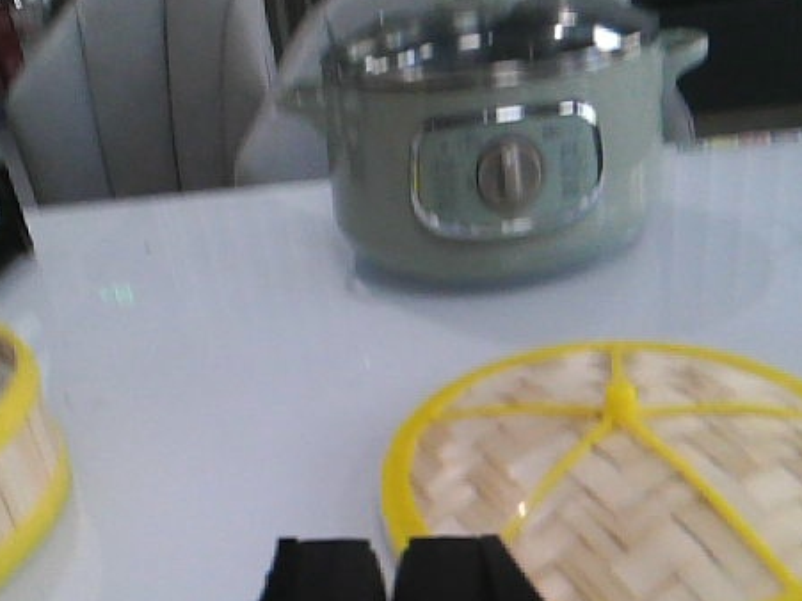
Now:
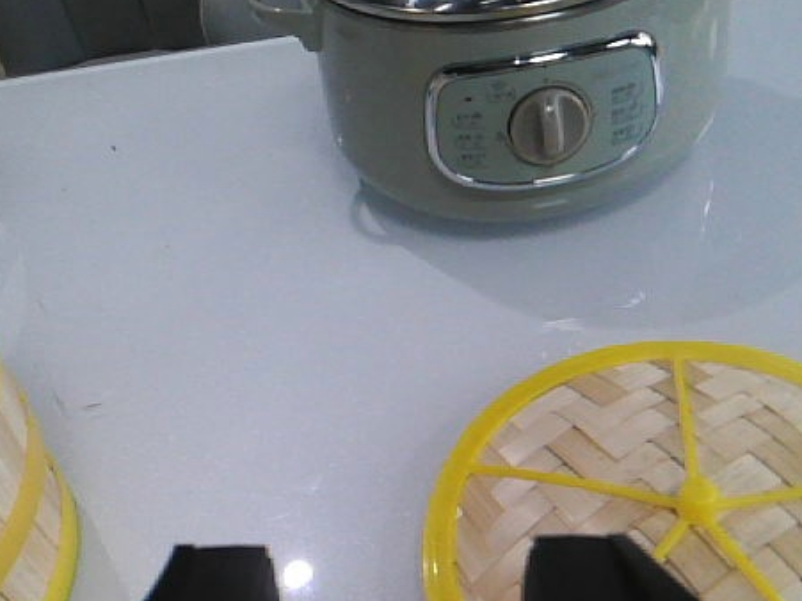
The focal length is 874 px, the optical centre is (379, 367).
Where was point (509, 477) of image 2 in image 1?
[464, 418]
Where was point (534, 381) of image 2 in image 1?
[491, 365]
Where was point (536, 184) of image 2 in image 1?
[500, 228]
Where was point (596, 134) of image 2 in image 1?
[548, 186]
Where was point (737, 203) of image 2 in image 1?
[677, 273]
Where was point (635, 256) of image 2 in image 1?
[588, 305]
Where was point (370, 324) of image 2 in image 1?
[354, 347]
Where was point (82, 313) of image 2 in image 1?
[100, 344]
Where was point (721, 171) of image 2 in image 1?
[664, 255]
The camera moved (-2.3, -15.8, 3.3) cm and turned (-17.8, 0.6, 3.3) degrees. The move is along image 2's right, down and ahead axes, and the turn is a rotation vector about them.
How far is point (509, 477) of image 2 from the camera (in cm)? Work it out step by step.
Same point in image 1: (464, 418)
Lens distortion: small
Corrected for the turn = (464, 418) rotated by (17.8, -0.6, -3.3) degrees = (452, 137)
Shift in y = 137 - 477 = -340 px
Pixels from centre = 137 - 367 = -230 px
Depth = (focal length * move down - pixels from centre * move ahead) / shift = (874 * (-15.8) - (-230) * 3.3) / (-340) = (-13809.2 - (-759)) / (-340) = -13050.2 / (-340) = 38.4 cm
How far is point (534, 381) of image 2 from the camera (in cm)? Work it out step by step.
Same point in image 1: (491, 365)
Lens distortion: small
Corrected for the turn = (491, 365) rotated by (17.8, -0.6, -3.3) degrees = (479, 78)
Shift in y = 78 - 381 = -303 px
Pixels from centre = 78 - 367 = -289 px
Depth = (focal length * move down - pixels from centre * move ahead) / shift = (874 * (-15.8) - (-289) * 3.3) / (-303) = (-13809.2 - (-953.7)) / (-303) = -12855.5 / (-303) = 42.4 cm
